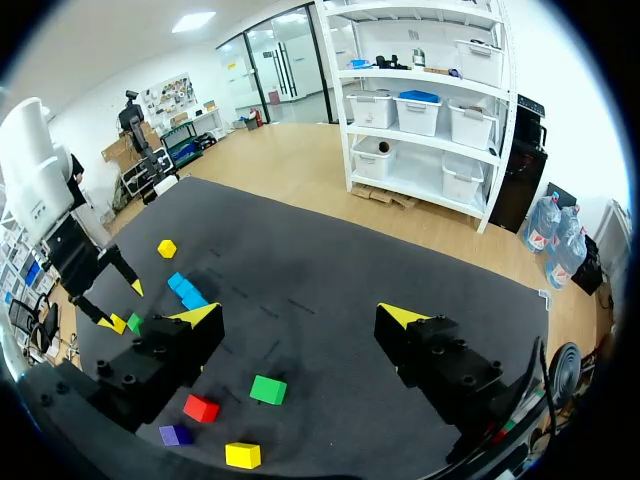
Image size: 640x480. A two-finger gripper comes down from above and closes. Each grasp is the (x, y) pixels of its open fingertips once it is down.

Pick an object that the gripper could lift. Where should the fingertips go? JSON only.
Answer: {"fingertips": [[269, 407], [275, 375]]}

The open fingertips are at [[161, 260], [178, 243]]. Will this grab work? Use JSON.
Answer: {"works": true}

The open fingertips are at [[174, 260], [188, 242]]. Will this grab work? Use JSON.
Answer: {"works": false, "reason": "misses"}

